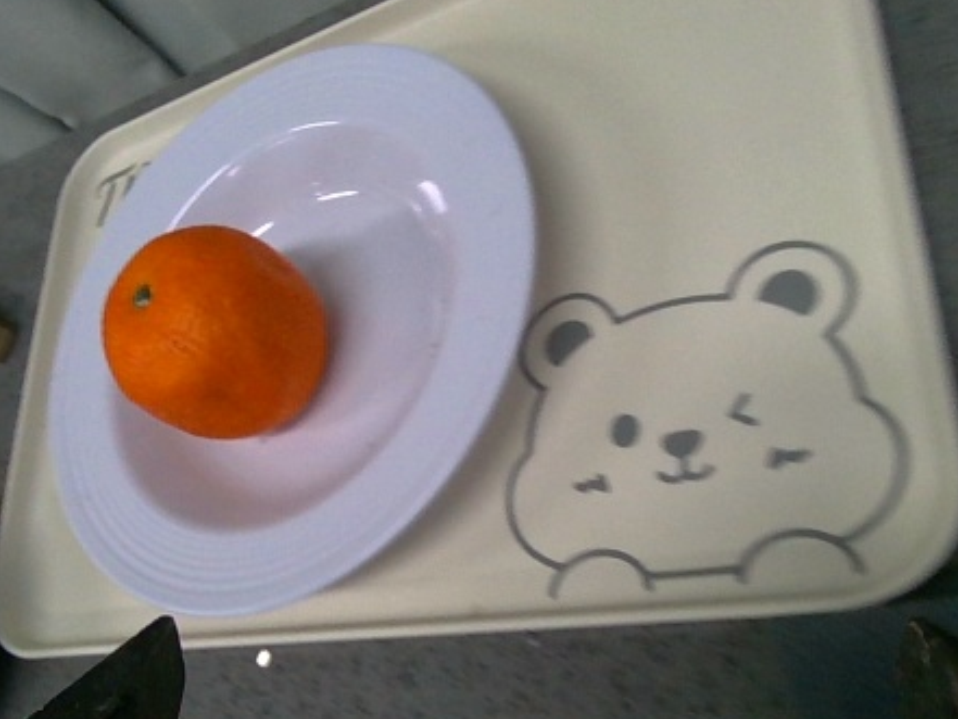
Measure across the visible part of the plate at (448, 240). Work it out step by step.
True size ~ 22.4 cm
Edges: (155, 605), (429, 57)
Apparent size = sqrt((429 - 155)**2 + (605 - 57)**2) = 613 px
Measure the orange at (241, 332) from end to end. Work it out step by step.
True size ~ 7.8 cm
Edges: (103, 332), (329, 332)
Apparent size = 329 - 103 = 226 px
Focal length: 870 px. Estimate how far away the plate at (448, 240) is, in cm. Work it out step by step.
Depth = focal length * true size / apparent size = 870 * 22.4 / 613 = 31.8 cm
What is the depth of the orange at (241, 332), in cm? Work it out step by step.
Depth = focal length * true size / apparent size = 870 * 7.8 / 226 = 30.0 cm
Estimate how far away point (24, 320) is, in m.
0.471
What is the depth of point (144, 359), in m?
0.290
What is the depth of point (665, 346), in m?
0.270
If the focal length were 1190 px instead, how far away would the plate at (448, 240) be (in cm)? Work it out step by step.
Depth = focal length * true size / apparent size = 1190 * 22.4 / 613 = 43.5 cm
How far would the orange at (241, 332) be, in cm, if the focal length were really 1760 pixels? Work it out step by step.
Depth = focal length * true size / apparent size = 1760 * 7.8 / 226 = 60.7 cm
